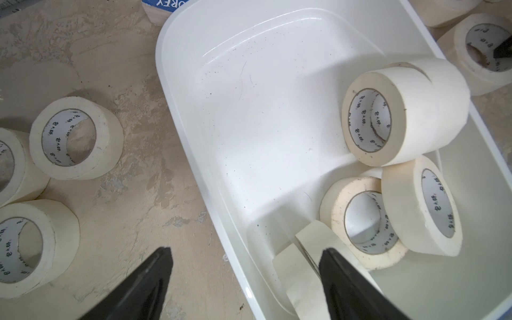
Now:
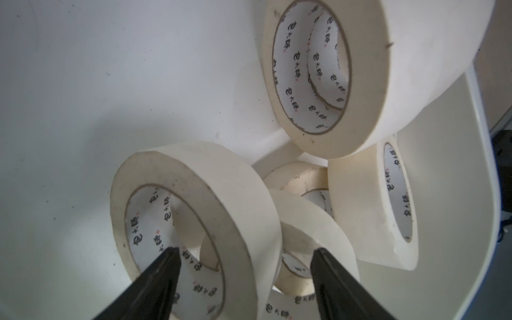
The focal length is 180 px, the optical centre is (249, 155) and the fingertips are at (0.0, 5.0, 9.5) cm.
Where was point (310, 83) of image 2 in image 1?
[372, 128]
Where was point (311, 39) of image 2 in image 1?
[373, 104]
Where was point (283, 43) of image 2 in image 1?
[356, 105]
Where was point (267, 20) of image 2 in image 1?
[348, 94]
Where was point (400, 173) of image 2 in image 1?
[445, 197]
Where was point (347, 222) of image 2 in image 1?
[393, 216]
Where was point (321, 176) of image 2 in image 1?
[376, 183]
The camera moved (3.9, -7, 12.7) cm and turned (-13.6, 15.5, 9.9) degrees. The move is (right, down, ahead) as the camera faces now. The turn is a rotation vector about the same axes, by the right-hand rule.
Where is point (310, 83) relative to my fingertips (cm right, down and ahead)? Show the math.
Same point in image 1: (372, 128)
Lens distortion: small, but non-square pixels can throw off triangulation
Estimated depth ≈ 16.1 cm
Right of the camera ≈ 5.5 cm
Down from the camera ≈ -6.1 cm
Offset = (right, down, depth) − fingertips = (5.5, -6.1, 16.1) − (0.0, 5.0, 9.5) = (5.5, -11.1, 6.6) cm
Between the fingers? no
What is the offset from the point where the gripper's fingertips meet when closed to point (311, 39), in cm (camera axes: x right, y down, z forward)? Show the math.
Same point in image 1: (373, 104)
Lens distortion: small
With the camera's turn undone = (373, 104) rotated by (13.6, -15.5, -9.9) degrees = (307, 47)
Shift in y = 47 − 39 = 8 px, too small to triangulate
Estimated depth ≈ 14.8 cm
Right of the camera ≈ 5.1 cm
Down from the camera ≈ -9.0 cm
Offset = (right, down, depth) − fingertips = (5.1, -9.0, 14.8) − (0.0, 5.0, 9.5) = (5.1, -14.0, 5.3) cm
Between the fingers? no
